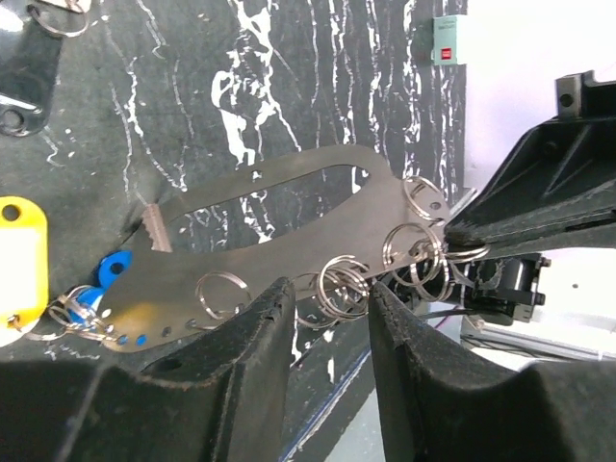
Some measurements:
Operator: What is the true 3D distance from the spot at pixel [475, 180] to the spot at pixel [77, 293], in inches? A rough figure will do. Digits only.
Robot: 28
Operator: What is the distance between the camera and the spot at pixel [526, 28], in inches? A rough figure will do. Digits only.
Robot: 24
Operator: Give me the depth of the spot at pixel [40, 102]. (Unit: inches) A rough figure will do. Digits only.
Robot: 6
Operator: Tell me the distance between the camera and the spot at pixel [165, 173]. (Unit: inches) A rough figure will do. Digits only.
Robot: 8
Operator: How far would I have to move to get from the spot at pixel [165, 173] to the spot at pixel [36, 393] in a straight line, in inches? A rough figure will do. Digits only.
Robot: 7
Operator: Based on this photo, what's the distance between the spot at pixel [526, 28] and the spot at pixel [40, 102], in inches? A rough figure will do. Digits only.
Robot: 27
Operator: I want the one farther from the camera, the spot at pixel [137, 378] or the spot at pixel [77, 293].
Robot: spot at pixel [77, 293]
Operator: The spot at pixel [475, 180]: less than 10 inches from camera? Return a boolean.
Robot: False
